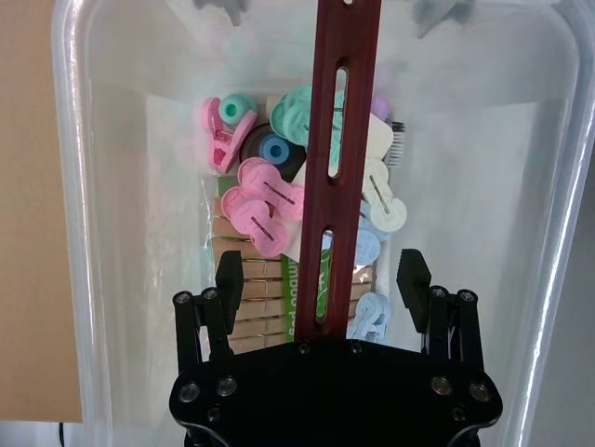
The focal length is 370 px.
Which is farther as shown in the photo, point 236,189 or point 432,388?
point 236,189

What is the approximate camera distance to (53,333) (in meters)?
0.348

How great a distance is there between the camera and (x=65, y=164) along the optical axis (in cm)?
13.8

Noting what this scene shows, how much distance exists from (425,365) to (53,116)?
0.328 meters

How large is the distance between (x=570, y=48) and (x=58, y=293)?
40.4 cm

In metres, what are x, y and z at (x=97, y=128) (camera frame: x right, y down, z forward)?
(-0.079, -0.038, 0.143)

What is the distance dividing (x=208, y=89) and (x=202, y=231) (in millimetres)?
94

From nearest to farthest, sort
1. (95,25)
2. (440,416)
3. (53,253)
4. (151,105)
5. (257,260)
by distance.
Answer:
(440,416)
(95,25)
(151,105)
(257,260)
(53,253)

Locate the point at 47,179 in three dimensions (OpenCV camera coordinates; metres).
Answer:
(-0.211, -0.038, 0.307)

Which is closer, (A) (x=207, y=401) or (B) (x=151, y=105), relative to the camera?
(A) (x=207, y=401)

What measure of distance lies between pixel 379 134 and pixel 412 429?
167 mm

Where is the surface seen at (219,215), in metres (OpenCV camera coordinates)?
(-0.050, -0.005, 0.238)

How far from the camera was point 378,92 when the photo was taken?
0.232 metres

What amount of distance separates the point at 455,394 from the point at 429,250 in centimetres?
16.2

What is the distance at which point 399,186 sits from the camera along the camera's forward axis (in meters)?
0.259

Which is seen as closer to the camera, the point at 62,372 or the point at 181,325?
the point at 181,325

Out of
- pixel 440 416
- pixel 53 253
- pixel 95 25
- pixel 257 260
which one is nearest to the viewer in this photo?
pixel 440 416

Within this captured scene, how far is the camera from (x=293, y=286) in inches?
10.05

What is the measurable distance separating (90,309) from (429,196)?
210 mm

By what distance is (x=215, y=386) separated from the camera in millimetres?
109

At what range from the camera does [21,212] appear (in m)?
0.313

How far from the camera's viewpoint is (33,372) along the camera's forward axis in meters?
0.358

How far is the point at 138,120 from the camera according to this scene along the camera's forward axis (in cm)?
18.4
